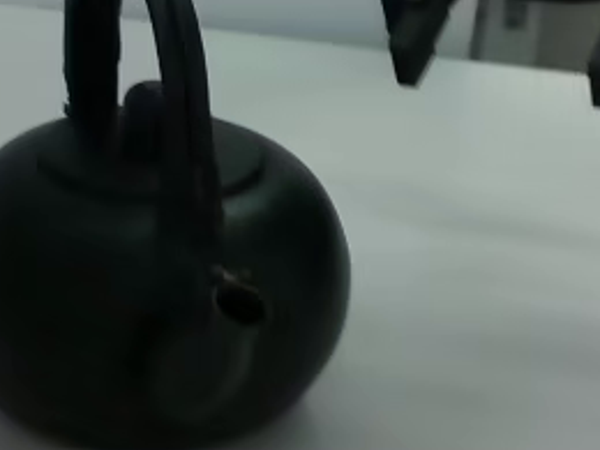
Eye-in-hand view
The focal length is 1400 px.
delta depth the spot at (596, 162) vs the spot at (264, 257)? Tell me briefly. It's 29 cm farther away.
the depth at the spot at (287, 326)? Tell me briefly. Depth: 42 cm.
Guess how far the spot at (435, 88) is from the lens. Tell me briefly. The depth is 79 cm.
Estimate the distance between the camera and the spot at (453, 328). Tell me briefly. Depth: 54 cm.
Let me know the depth of the spot at (351, 158). Tell me briefly. Looks like 68 cm.
distance from camera to the spot at (555, 402)? Tell me briefly. Somewhere near 50 cm.
